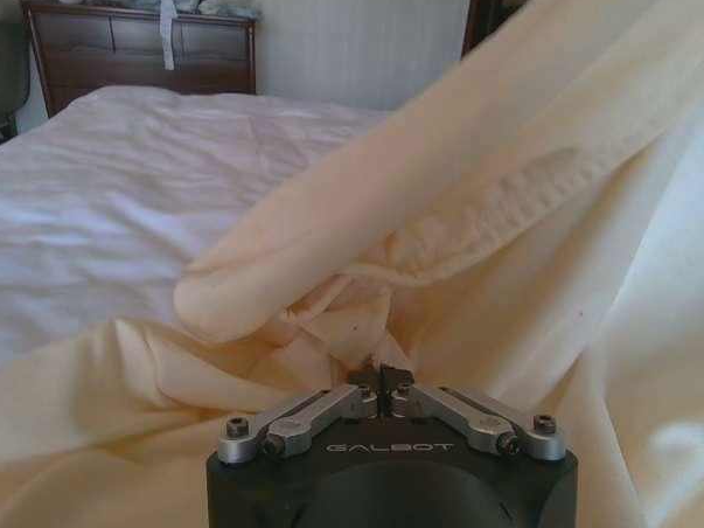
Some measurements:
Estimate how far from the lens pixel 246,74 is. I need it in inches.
about 109.1 in
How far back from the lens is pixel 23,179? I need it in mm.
about 562 mm
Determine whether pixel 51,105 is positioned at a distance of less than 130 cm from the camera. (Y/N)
N
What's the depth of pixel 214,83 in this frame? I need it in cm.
about 274.5 cm
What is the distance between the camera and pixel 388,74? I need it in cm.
about 344.8 cm
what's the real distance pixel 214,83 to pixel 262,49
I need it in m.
about 0.599 m
